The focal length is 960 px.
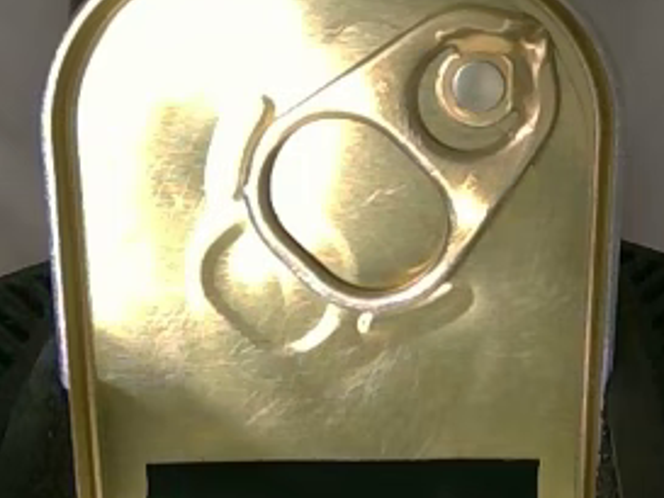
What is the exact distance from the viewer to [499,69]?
88 millimetres

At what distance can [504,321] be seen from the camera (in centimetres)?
9.2

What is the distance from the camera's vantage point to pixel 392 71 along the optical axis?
3.48 inches

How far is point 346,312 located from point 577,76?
0.031 meters

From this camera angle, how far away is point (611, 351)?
9.3cm

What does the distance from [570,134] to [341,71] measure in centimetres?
2.2

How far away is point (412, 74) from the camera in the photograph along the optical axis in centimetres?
8.8

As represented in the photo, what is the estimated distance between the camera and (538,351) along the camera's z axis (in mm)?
93

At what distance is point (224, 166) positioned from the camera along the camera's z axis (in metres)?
0.091

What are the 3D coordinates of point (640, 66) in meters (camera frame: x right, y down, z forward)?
(0.096, -0.056, 0.286)

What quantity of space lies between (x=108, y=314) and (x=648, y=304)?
55 mm

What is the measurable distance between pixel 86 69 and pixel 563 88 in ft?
0.146

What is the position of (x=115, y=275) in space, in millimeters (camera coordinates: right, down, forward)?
(-20, 2, 94)

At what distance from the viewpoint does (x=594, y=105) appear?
0.088 metres

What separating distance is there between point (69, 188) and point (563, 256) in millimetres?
47

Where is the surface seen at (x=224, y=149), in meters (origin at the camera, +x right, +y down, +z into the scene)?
(-0.010, -0.009, 0.091)

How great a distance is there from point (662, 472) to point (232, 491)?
0.042 meters

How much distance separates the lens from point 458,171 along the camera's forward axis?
0.090m
